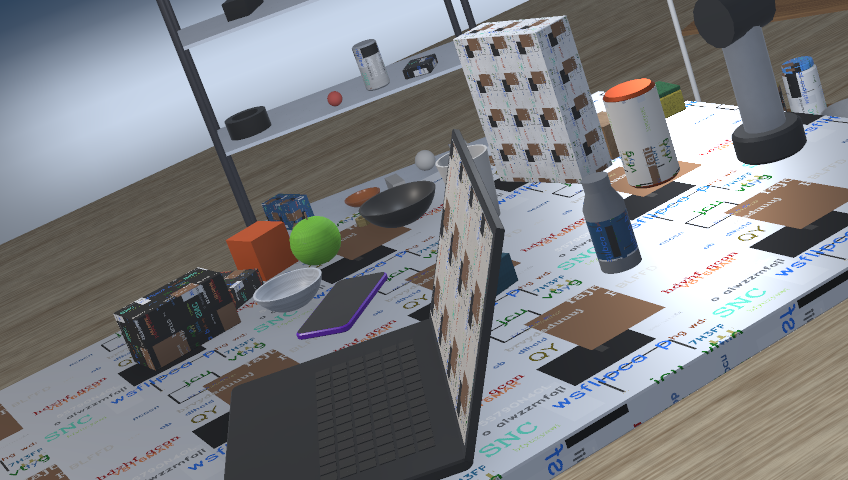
What's the distance between the spot at (810, 44) and the cube at (262, 248)? A rough figure will do.
In the real scene, the spot at (810, 44) and the cube at (262, 248) are separated by 349 cm, point to point.
Now find how far the phone at (342, 306) is from the bowl at (289, 290). A rough figure will do.
The direct distance between the bowl at (289, 290) and the phone at (342, 306) works out to 13 cm.
The spot at (455, 472) nearer to the lens than the phone at (342, 306)?
Yes.
How far away does the box at (533, 100) sit from the point where this was shot? A rough figure will do.
From where the picture was taken, the box at (533, 100) is about 195 cm away.
